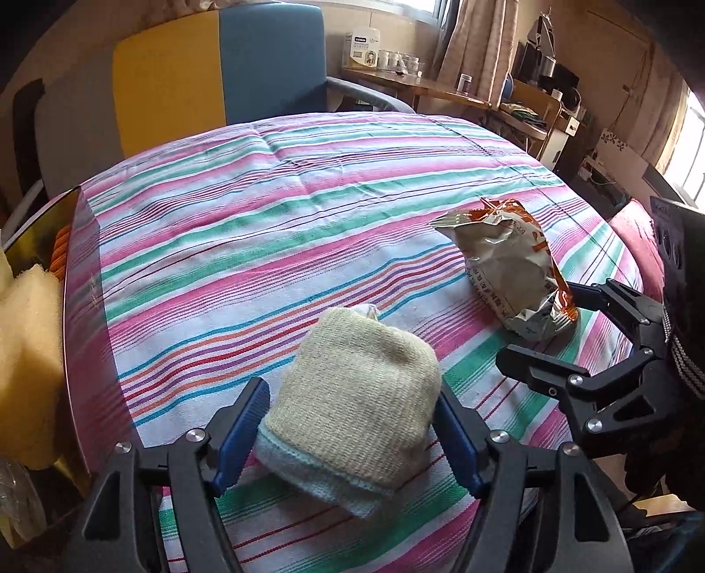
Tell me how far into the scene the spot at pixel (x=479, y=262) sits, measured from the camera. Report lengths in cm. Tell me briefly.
The spot at pixel (x=479, y=262) sits about 14.9 cm away.
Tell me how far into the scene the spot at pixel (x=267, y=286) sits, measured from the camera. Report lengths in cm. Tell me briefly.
The spot at pixel (x=267, y=286) sits about 15.7 cm away.
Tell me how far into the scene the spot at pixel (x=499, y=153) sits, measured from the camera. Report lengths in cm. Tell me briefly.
The spot at pixel (x=499, y=153) sits about 38.5 cm away.
